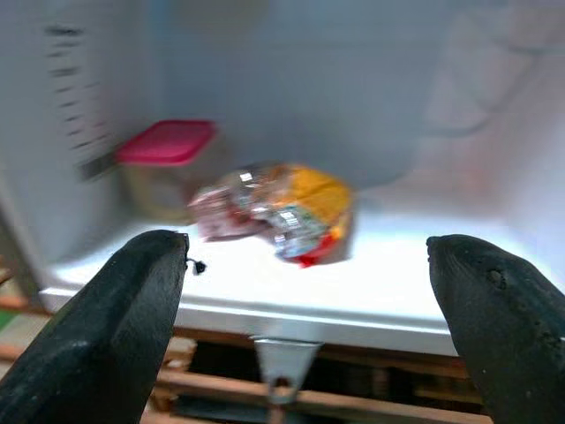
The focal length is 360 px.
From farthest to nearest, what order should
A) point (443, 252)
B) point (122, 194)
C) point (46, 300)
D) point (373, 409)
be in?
1. point (122, 194)
2. point (46, 300)
3. point (373, 409)
4. point (443, 252)

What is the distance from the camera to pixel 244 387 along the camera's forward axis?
0.744ft

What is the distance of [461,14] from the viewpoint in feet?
1.001

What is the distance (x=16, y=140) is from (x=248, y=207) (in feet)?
0.509

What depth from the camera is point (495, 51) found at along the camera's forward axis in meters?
0.308

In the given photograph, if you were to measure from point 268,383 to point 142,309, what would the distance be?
0.605 feet

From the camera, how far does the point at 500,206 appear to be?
301 millimetres

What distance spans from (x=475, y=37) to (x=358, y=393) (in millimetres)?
307

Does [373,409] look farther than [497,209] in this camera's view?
No

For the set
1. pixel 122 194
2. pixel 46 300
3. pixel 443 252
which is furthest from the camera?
pixel 122 194

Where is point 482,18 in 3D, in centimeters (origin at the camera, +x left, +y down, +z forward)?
(-17.0, -16.2, 30.4)

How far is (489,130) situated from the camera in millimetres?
329

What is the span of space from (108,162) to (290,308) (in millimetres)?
199

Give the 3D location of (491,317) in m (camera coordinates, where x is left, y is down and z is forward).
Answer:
(-0.042, 0.022, 0.071)

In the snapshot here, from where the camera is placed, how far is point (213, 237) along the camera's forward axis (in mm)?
289

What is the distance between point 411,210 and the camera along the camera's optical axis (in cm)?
32.6

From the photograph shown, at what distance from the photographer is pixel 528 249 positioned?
25.6cm

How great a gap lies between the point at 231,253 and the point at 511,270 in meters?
0.225

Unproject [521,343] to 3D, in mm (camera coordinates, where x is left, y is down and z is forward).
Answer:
(-43, 24, 63)

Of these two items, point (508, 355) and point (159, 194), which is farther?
point (159, 194)

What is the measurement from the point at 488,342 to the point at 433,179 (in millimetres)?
317

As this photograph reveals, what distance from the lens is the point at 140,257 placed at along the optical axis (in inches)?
2.92

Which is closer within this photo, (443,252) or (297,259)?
(443,252)
